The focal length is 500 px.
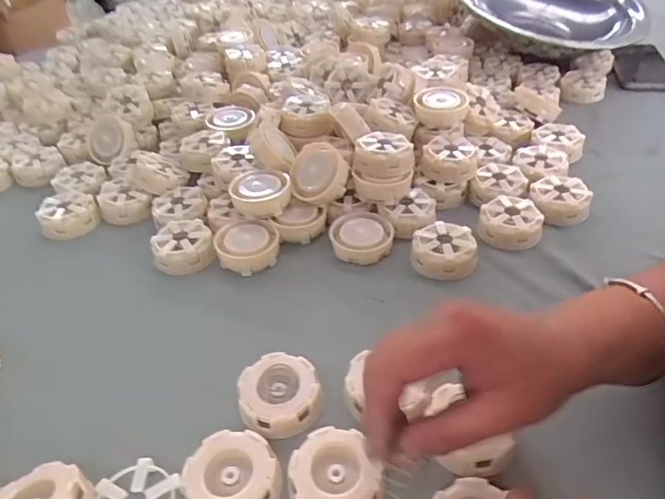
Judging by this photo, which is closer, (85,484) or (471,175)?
(85,484)

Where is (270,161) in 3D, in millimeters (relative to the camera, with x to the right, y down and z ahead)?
(-66, -94, 533)

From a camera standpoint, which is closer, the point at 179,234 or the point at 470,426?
the point at 470,426

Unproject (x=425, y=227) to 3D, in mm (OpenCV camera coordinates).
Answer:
(93, -22, 502)

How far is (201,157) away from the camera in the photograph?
1.870 ft

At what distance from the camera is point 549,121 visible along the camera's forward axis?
2.054ft

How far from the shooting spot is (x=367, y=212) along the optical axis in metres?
0.524

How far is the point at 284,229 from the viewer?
0.509 meters

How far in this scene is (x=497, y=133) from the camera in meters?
0.615

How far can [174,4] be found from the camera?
0.977 m

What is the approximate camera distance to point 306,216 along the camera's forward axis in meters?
0.524

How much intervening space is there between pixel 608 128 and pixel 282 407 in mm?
532

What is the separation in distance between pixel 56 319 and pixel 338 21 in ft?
1.986

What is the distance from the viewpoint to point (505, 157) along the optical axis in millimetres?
579

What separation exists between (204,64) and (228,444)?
1.891 feet

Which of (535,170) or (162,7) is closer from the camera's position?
(535,170)

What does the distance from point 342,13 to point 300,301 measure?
54.5 cm

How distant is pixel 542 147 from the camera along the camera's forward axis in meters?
0.579

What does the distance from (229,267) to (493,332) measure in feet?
0.970

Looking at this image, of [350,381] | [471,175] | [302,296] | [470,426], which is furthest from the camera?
[471,175]

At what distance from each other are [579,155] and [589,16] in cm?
28.6

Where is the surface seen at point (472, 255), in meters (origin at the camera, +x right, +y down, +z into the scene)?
(0.131, 0.005, 0.468)

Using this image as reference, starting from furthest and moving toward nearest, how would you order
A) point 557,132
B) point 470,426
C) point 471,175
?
point 557,132
point 471,175
point 470,426
